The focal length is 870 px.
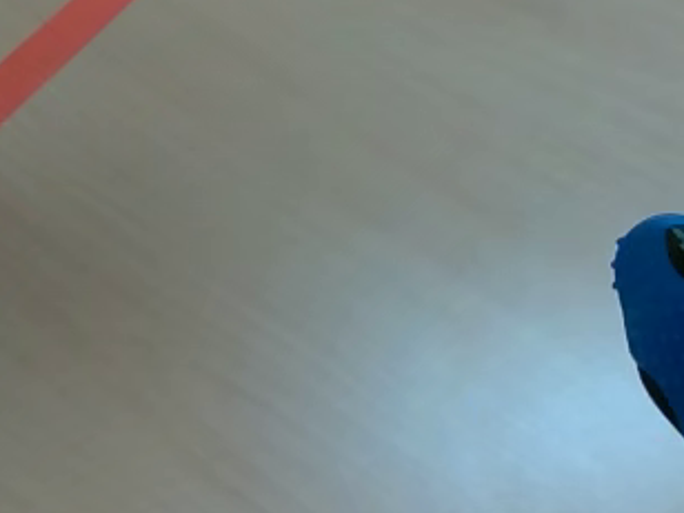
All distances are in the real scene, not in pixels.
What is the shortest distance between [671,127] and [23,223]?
0.27m

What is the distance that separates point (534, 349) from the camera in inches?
12.57

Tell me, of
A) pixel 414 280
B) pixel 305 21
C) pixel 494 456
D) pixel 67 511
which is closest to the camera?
pixel 67 511

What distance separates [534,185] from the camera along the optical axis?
350 millimetres

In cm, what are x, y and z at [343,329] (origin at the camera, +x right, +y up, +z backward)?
(0.0, -2.6, -31.3)

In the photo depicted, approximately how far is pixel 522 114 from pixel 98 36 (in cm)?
17.9

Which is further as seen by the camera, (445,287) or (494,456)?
(445,287)

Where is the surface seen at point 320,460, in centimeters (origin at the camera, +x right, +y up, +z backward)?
(-0.7, -6.8, -29.2)

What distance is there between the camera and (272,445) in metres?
0.29

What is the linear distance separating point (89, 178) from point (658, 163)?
23.1cm

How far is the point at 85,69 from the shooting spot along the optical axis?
347 mm

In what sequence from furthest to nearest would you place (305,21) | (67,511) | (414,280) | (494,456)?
(305,21)
(414,280)
(494,456)
(67,511)

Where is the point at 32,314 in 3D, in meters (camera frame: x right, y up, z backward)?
(-0.107, -0.020, -0.302)

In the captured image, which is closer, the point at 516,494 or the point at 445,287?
the point at 516,494

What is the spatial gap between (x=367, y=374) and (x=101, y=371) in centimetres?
9.1

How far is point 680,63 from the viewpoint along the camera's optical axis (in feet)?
1.27

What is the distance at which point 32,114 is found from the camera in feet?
1.10

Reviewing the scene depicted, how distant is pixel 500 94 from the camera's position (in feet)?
1.21

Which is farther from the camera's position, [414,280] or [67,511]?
[414,280]

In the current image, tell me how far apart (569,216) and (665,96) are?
82 mm

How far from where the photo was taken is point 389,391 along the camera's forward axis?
30.6 centimetres

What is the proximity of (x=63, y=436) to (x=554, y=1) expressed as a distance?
28.1cm

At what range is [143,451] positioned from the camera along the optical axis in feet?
0.94
